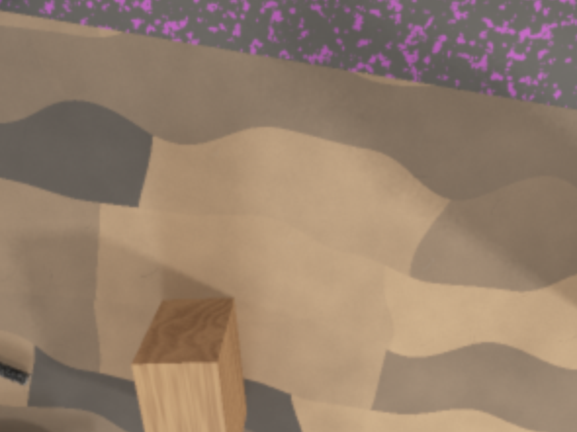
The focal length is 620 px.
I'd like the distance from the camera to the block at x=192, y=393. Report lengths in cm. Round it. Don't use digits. Twenty-one centimetres
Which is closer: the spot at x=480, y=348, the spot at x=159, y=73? The spot at x=159, y=73
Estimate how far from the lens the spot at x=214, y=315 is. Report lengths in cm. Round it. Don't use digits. Twenty-four centimetres
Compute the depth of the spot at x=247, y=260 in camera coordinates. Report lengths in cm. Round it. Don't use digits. Twenty-five centimetres
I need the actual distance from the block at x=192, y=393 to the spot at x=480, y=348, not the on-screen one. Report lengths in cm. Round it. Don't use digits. Twelve centimetres
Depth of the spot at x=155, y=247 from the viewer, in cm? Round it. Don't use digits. Twenty-five centimetres
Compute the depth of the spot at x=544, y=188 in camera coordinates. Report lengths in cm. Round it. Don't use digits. Twenty-three centimetres
